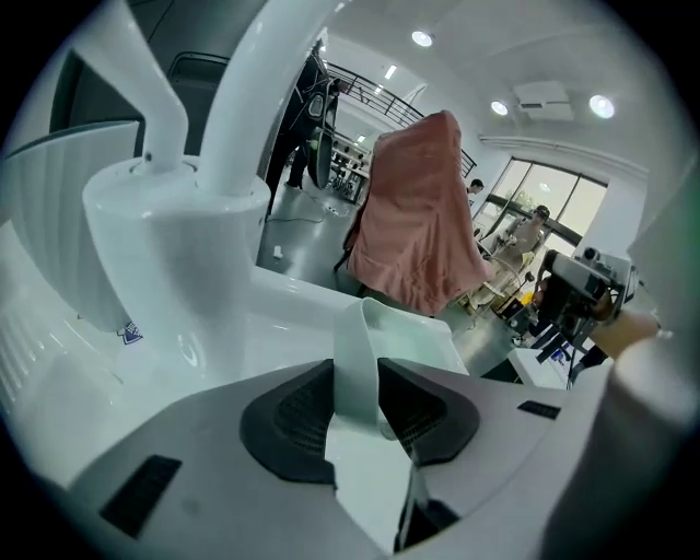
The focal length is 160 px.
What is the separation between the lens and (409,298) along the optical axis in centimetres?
68.4

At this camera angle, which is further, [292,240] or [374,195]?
[292,240]

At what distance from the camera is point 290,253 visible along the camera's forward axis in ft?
3.804

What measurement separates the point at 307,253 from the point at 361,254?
71.0 centimetres

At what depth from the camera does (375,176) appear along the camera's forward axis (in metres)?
0.592

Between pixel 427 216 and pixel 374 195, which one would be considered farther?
pixel 374 195

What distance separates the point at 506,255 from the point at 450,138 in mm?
2302

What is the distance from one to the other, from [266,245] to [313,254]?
0.364 metres

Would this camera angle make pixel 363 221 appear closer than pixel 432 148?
No

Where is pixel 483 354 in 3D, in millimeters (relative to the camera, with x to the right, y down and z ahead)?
(1480, 857, 1496)

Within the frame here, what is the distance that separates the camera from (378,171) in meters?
0.565

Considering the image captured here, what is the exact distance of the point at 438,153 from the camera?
35.0 cm

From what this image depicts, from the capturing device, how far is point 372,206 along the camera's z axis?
65.3 centimetres

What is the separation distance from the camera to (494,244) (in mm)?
1934

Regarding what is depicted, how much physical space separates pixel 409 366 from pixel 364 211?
28.19 inches

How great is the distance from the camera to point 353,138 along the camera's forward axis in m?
4.638

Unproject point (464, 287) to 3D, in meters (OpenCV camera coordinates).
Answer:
(0.477, 0.033, 0.635)
